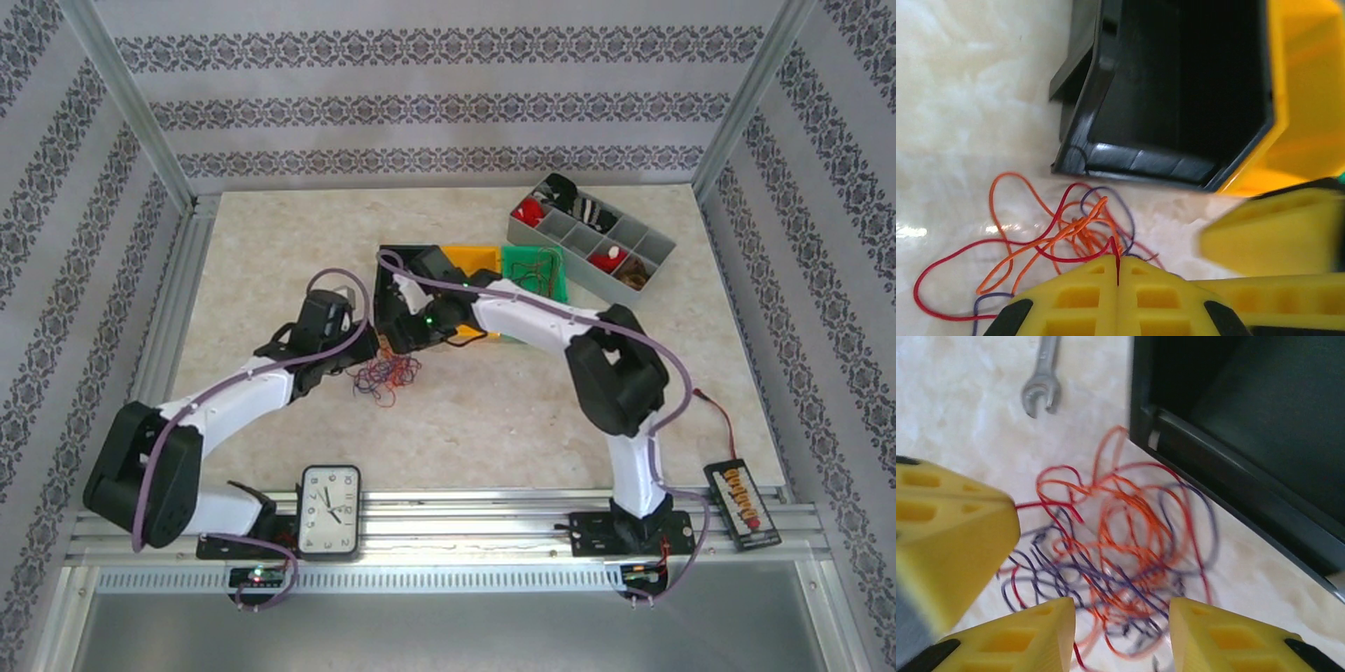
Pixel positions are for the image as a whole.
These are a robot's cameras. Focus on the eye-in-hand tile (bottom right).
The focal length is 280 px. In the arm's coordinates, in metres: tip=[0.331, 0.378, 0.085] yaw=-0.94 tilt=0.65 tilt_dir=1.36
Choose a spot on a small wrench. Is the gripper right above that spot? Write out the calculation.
Small wrench: at (1040, 384)
Spot straight below the gripper: (1177, 570)
Error right in the picture ≈ -0.093 m
Error up in the picture ≈ 0.122 m
Picture right, in the arm's axes = (cos(yaw), sin(yaw)) = (cos(-0.94), sin(-0.94)) = (0.590, -0.808)
Picture up, in the arm's axes = (-sin(yaw), cos(yaw)) = (0.808, 0.590)
Move = error right * picture right + error up * picture up = -0.093 * (0.590, -0.808) + 0.122 * (0.808, 0.590) = (0.044, 0.147) m
Goal = tip + move = (0.331, 0.378) + (0.044, 0.147) = (0.375, 0.525) m
Distance to move = sqrt(0.044^2 + 0.147^2) = 0.153 m
Lined up (within 0.02 m)? 0.153 >= 0.02, so no
